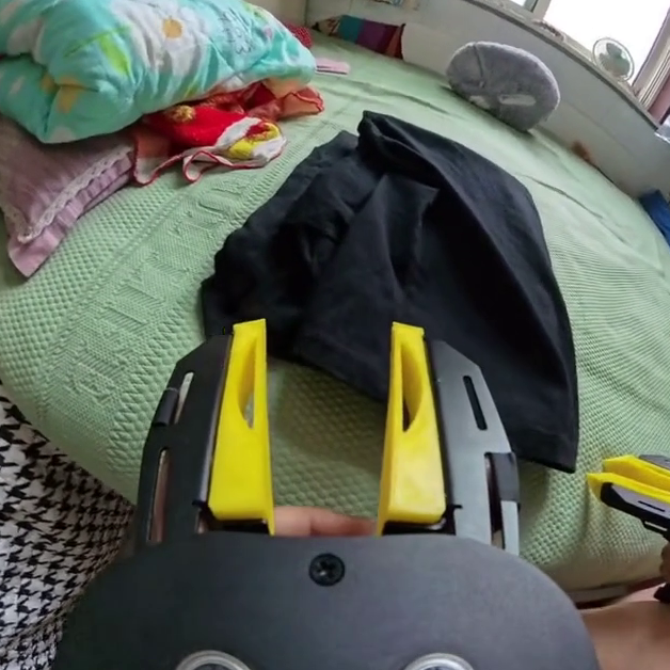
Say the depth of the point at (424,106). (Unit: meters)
0.69

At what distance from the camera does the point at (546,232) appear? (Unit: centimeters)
44

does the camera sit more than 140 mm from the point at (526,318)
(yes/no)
Yes

